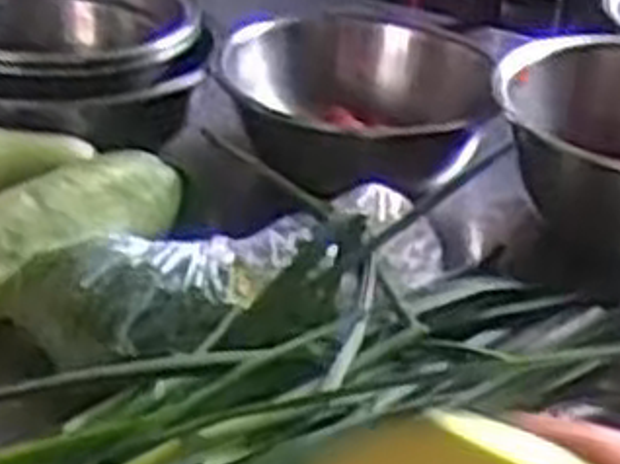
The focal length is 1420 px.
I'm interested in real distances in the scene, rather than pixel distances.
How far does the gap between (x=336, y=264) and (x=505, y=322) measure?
10.6 centimetres

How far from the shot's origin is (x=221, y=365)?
702 millimetres

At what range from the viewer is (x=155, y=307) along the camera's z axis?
784mm

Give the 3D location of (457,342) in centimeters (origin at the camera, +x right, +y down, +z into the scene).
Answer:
(8.3, 6.2, 79.8)

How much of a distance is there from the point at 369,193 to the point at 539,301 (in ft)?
0.41

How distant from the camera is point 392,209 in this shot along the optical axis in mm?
882

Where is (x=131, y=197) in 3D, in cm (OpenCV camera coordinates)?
(-11.1, -2.1, 89.7)

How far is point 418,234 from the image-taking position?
2.882ft

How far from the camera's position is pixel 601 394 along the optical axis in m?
0.81

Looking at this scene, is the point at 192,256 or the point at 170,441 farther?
the point at 192,256

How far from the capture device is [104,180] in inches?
34.97

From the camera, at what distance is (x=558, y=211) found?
3.073 ft

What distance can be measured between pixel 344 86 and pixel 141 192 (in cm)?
27.5

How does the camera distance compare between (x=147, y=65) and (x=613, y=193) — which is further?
(x=147, y=65)

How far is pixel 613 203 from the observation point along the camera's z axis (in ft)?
2.92

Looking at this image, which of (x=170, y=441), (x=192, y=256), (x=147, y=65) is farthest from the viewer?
(x=147, y=65)

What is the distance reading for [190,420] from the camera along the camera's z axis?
2.229 ft

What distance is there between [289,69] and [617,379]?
413 millimetres

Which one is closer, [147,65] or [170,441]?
[170,441]

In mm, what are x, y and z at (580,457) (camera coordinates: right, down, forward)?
(66, 55, 339)

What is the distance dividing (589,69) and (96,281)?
46.6 cm

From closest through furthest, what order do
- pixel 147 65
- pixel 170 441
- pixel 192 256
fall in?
pixel 170 441 → pixel 192 256 → pixel 147 65

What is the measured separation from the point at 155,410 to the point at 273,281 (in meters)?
0.14
